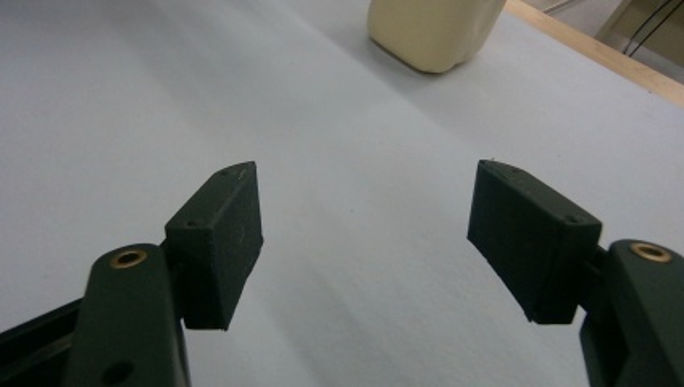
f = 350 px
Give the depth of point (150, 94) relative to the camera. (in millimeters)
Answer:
Depth: 225 mm.
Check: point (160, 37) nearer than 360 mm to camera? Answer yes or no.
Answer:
yes
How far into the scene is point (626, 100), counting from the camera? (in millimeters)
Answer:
It's about 300 mm away.
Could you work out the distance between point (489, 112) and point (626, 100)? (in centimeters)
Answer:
It's about 14.0 cm.
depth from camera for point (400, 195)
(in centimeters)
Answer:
20.3 cm, roughly.
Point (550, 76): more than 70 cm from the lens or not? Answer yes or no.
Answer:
no
